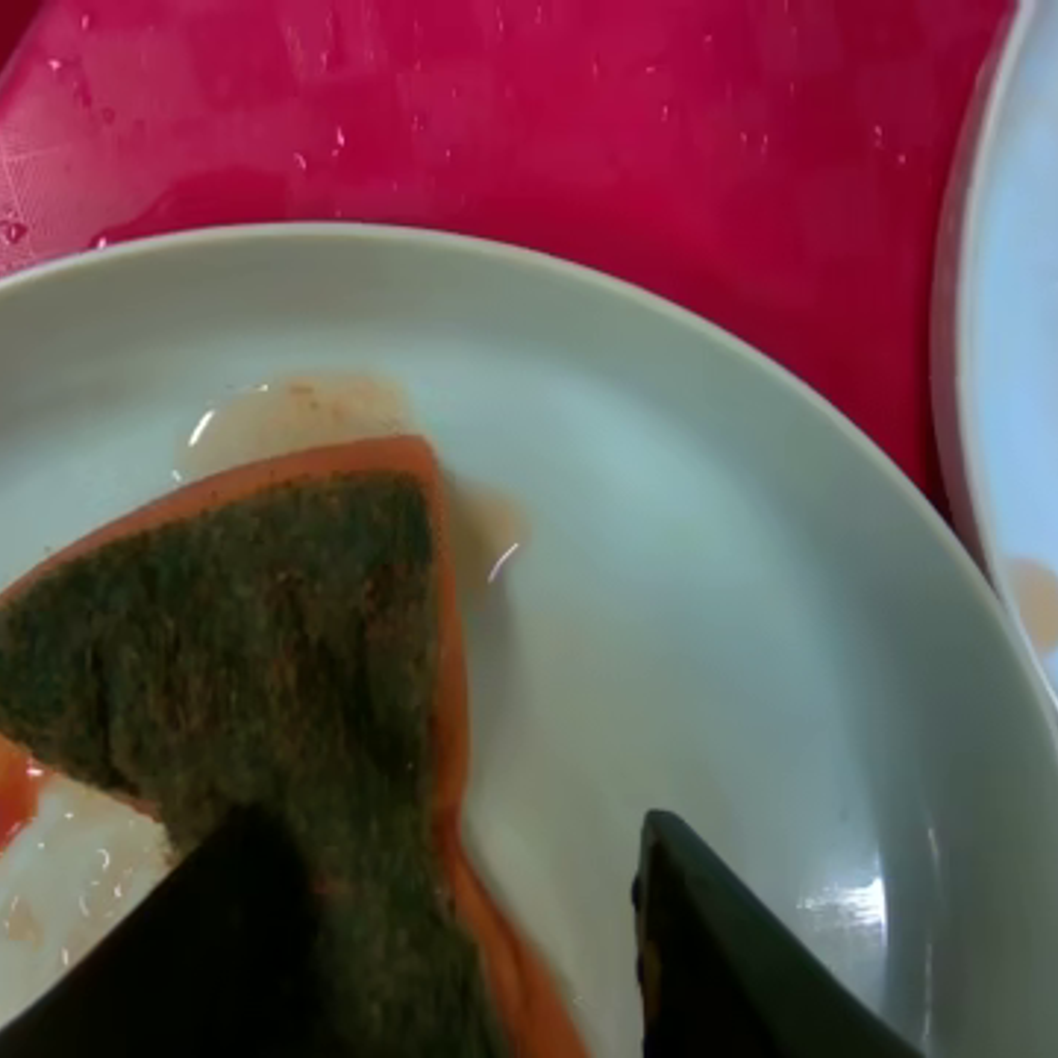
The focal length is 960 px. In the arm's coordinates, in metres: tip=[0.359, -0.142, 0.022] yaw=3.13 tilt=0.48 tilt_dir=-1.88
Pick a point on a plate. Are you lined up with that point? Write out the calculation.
Plate: at (753, 665)
Going straight down, the gripper lands at: (427, 823)
Offset right in the picture: about 0.045 m
Offset up in the picture: about 0.017 m
Picture right, in the arm's axes = (cos(yaw), sin(yaw)) = (cos(3.13), sin(3.13)) = (-1.000, 0.012)
Picture up, in the arm's axes = (-sin(yaw), cos(yaw)) = (-0.012, -1.000)
Move = offset right * picture right + offset up * picture up = 0.045 * (-1.000, 0.012) + 0.017 * (-0.012, -1.000) = (-0.045, -0.016) m
New position = tip + move = (0.359, -0.142) + (-0.045, -0.016) = (0.314, -0.158) m
Distance to move = sqrt((-0.045)^2 + (-0.016)^2) = 0.048 m
Lined up (within 0.02 m)? 0.048 >= 0.02, so no
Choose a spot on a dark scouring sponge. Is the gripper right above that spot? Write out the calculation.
Dark scouring sponge: at (216, 659)
Going straight down, the gripper lands at: (427, 823)
Offset right in the picture: about -0.024 m
Offset up in the picture: about 0.019 m
Picture right, in the arm's axes = (cos(yaw), sin(yaw)) = (cos(3.13), sin(3.13)) = (-1.000, 0.012)
Picture up, in the arm's axes = (-sin(yaw), cos(yaw)) = (-0.012, -1.000)
Move = offset right * picture right + offset up * picture up = -0.024 * (-1.000, 0.012) + 0.019 * (-0.012, -1.000) = (0.024, -0.019) m
New position = tip + move = (0.359, -0.142) + (0.024, -0.019) = (0.383, -0.161) m
Distance to move = sqrt(0.024^2 + (-0.019)^2) = 0.031 m
Lined up (within 0.02 m)? 0.031 >= 0.02, so no
